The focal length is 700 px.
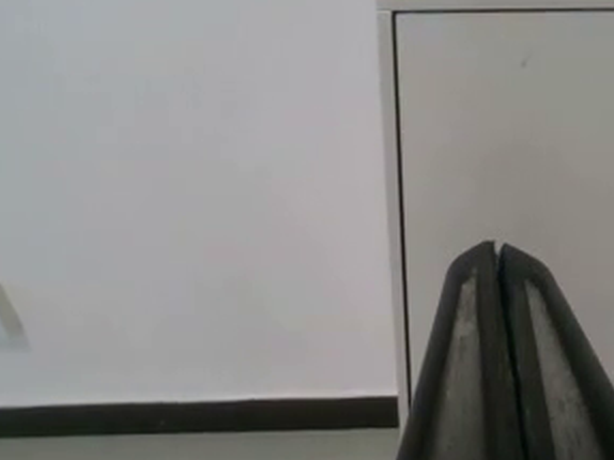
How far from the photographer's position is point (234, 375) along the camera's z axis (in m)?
0.899

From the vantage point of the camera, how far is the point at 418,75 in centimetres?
38.2

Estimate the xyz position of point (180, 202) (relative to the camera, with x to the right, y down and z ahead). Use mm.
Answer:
(-122, -26, 753)

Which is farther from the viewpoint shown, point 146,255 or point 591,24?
point 146,255

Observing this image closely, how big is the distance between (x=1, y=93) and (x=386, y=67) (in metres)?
0.450

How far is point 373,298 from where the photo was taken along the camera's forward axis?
80.2 centimetres

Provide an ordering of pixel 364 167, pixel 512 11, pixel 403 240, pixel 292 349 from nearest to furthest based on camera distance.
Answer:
1. pixel 512 11
2. pixel 403 240
3. pixel 364 167
4. pixel 292 349

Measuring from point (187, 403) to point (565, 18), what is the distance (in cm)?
71.8

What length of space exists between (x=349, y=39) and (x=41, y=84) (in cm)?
27.8

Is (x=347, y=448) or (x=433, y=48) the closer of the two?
(x=433, y=48)

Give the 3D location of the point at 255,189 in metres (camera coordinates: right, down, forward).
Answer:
(-0.048, -0.039, 0.733)

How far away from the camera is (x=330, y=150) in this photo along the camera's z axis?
697mm

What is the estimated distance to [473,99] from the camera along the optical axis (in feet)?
1.276

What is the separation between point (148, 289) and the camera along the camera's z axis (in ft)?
2.715

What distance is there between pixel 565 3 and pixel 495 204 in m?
0.125

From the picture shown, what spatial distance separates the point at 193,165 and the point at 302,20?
18.4cm

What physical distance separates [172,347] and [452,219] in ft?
1.735

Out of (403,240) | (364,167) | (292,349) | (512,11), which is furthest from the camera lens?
(292,349)

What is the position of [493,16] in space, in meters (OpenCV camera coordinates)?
(0.095, -0.109, 0.362)

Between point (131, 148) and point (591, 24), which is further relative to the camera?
point (131, 148)

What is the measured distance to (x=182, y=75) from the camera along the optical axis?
67.2cm

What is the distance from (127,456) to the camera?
946 mm

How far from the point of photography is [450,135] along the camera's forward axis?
0.402 m
